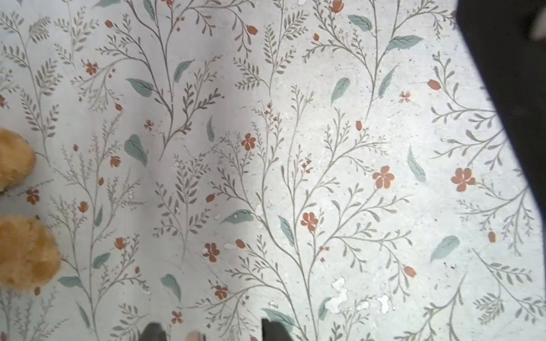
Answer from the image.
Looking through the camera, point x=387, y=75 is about 29.5 centimetres away.
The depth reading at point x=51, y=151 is 29.3 centimetres.
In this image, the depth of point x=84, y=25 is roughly 29.5 centimetres.
